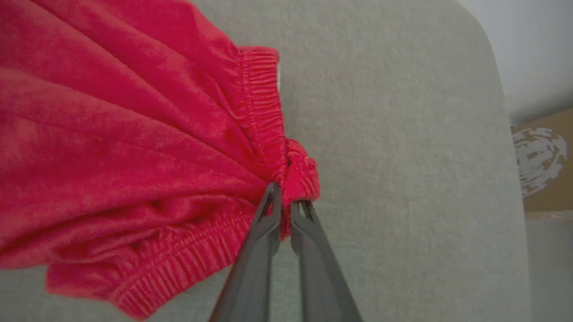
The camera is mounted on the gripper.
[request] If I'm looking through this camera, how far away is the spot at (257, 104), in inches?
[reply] 5.5 inches or so.
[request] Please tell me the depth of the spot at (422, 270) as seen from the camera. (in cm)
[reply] It's roughly 16.1 centimeters from the lens.
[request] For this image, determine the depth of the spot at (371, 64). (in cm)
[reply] I'd say 19.6 centimeters.
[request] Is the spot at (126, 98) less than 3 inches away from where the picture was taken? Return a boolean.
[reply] false
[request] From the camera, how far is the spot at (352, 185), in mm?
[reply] Depth: 160 millimeters.
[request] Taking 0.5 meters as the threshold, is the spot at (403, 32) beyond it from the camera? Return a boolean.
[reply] false
